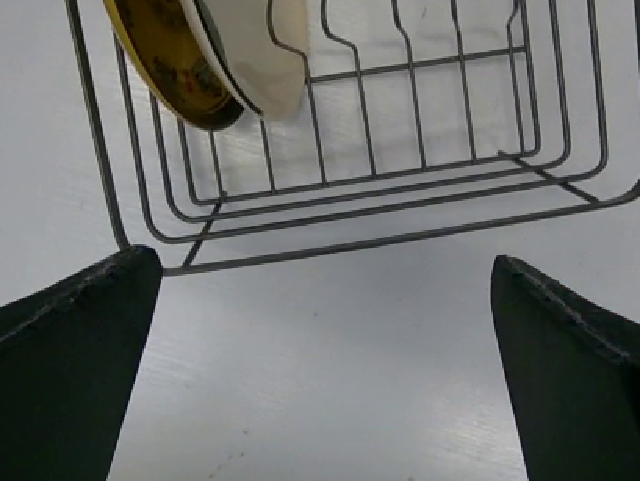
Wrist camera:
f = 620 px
What's the horizontal direction, as seen in this image, that the dish rack at (479, 58) should be moved to line up with the gripper?
Answer: Left
Would 0.11 meters of travel straight ahead put the fingertips further forward than the dish rack at (479, 58)?
Answer: No
